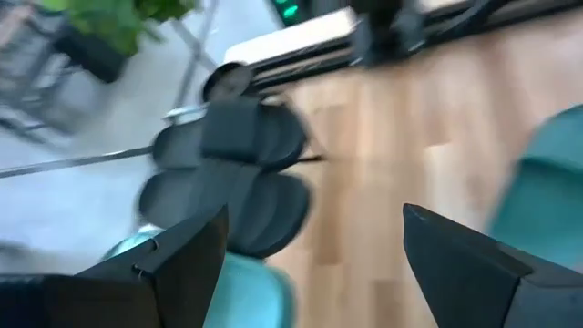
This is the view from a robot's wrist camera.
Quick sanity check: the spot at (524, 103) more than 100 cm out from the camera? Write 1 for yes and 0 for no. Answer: 0
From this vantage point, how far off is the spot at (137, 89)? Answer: 281 cm
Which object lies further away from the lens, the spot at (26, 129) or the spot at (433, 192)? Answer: The spot at (26, 129)
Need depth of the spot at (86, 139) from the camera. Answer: 276 cm
